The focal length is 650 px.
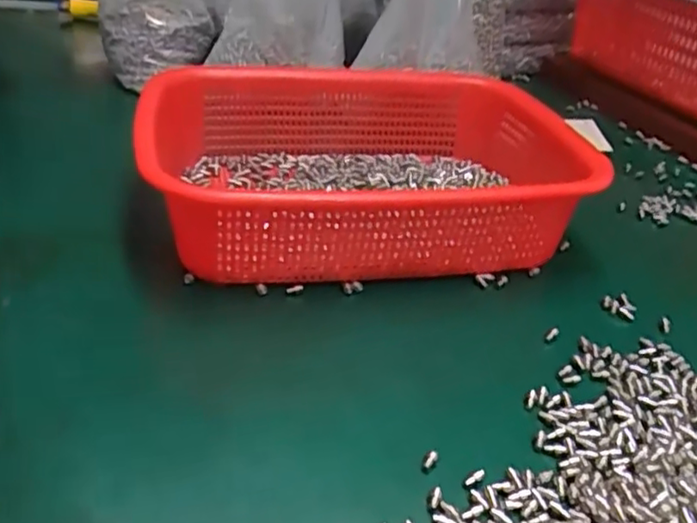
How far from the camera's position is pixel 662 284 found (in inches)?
16.76

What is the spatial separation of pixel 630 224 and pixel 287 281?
0.279 m

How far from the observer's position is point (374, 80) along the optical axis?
525 millimetres

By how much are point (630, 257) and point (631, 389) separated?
14.3 cm

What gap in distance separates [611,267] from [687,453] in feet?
0.526

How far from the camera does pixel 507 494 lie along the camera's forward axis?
27.4cm

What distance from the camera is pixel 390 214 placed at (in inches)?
14.07

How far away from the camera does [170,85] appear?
17.98 inches

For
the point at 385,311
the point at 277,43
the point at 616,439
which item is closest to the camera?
the point at 616,439

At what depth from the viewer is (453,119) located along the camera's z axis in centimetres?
53.4

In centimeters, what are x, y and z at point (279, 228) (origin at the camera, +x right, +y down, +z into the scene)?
(-3.8, -1.8, 35.1)

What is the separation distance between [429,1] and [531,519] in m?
0.405

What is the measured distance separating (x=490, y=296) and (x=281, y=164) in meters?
0.201

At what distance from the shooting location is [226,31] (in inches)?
23.09

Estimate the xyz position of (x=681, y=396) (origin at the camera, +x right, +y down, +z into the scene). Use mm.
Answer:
(172, 70, 334)

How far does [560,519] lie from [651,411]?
9.2cm

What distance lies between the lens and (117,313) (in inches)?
14.57

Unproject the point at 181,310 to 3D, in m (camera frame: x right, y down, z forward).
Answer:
(-0.097, 0.029, 0.375)

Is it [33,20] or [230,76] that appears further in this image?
[33,20]

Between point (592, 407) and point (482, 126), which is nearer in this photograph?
point (592, 407)

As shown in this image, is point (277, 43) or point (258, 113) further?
point (277, 43)

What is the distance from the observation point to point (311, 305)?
1.266 ft

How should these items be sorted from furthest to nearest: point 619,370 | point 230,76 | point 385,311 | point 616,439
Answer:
point 230,76, point 385,311, point 619,370, point 616,439
